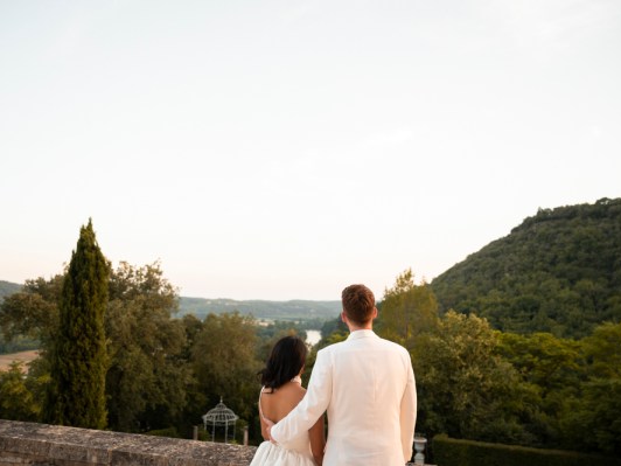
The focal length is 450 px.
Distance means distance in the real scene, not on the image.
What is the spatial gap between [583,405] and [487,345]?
4.46 m

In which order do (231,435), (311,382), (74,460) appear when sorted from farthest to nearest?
(231,435), (74,460), (311,382)

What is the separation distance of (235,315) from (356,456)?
25.6m

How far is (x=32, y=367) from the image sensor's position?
2001 centimetres

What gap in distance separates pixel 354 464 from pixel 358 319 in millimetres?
656

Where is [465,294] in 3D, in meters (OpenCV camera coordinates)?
(12.28, 4.94, 36.04)

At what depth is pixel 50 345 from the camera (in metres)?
18.7

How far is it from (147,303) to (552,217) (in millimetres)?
42169

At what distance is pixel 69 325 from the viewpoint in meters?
13.5

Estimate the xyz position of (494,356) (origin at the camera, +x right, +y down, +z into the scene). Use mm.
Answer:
(8497, 5738, 21031)

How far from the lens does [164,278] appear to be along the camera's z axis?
2272 centimetres

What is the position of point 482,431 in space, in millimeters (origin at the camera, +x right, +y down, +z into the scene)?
(7062, 8164, 18647)

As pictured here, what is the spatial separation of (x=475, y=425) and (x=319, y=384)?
19427 mm

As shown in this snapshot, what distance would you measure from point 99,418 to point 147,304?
8109mm

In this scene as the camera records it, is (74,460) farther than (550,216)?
No

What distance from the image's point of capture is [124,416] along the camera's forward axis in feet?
65.3

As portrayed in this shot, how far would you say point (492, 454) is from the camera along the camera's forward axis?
16.7 metres

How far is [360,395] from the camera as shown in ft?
6.86

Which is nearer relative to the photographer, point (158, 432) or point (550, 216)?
point (158, 432)

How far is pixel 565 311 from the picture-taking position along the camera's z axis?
1124 inches

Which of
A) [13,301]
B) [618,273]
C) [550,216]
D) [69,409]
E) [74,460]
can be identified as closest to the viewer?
[74,460]

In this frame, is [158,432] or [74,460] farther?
[158,432]

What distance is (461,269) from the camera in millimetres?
45403
